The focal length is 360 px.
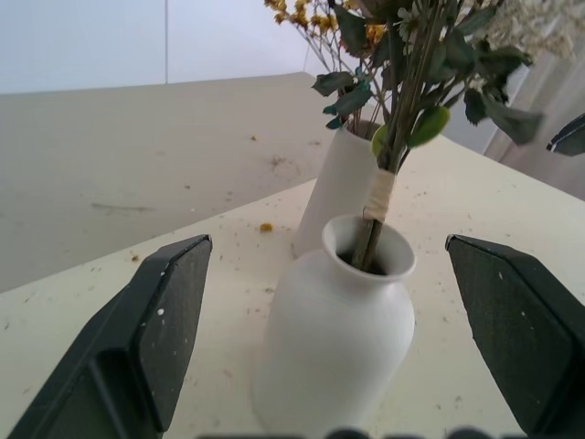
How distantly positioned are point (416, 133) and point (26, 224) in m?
0.345

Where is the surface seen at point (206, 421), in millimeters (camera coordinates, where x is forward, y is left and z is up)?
(223, 55, -125)

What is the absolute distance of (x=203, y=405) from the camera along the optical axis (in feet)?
0.755

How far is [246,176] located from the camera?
0.477 meters

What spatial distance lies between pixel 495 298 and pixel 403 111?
0.394 feet

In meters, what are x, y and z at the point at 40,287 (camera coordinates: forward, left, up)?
(0.275, 0.198, -0.051)

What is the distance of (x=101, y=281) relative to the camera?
293 millimetres

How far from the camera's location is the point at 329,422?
8.00 inches

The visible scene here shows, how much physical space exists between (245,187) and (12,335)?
277mm

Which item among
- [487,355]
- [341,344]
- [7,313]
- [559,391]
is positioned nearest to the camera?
[559,391]

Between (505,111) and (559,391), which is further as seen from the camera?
(505,111)

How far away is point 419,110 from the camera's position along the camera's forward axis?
0.570 ft

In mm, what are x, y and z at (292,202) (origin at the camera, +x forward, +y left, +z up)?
(446, 3, 24)

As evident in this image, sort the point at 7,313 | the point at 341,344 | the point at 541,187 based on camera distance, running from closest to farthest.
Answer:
the point at 341,344
the point at 7,313
the point at 541,187

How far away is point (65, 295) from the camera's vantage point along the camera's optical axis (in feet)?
0.899

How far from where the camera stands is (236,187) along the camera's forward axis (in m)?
0.451

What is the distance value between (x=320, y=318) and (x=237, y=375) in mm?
115

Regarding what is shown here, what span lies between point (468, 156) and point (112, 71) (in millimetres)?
691

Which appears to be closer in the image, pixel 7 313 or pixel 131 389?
pixel 131 389

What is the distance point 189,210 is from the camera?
0.393 meters

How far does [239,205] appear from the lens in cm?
42.0

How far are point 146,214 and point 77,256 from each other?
0.083m

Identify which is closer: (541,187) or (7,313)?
(7,313)
